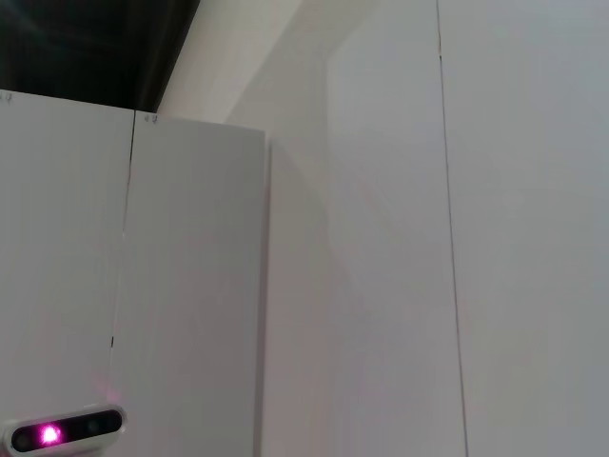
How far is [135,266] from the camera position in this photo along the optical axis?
145.6 centimetres

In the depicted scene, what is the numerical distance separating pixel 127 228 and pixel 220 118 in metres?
0.987

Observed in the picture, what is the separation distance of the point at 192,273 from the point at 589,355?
1.085 m

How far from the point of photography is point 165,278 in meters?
1.472

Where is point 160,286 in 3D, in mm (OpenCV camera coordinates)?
(-381, 140, 1462)

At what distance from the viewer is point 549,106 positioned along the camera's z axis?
671mm

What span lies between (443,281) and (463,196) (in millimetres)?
122

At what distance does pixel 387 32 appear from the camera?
1.043 meters

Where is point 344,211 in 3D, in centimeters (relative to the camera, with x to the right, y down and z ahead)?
(6.6, -3.7, 111.9)

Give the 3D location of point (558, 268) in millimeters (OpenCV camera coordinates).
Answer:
(270, 41, 635)

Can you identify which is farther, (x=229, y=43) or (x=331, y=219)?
(x=229, y=43)

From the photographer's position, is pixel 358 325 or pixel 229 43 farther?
pixel 229 43

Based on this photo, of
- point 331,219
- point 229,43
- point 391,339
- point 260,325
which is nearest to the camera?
point 391,339

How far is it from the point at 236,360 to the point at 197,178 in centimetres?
50.8

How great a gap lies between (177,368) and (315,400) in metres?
0.427

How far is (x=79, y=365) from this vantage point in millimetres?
1336

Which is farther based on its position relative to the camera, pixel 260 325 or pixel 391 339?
pixel 260 325

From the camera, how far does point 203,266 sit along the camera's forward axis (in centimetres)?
151.5

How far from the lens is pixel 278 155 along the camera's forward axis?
157.7 cm

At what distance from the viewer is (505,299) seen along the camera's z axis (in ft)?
2.304

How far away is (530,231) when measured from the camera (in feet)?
2.223

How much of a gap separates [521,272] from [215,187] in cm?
107.2

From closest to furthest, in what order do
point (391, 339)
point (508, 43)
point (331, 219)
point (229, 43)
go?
point (508, 43)
point (391, 339)
point (331, 219)
point (229, 43)
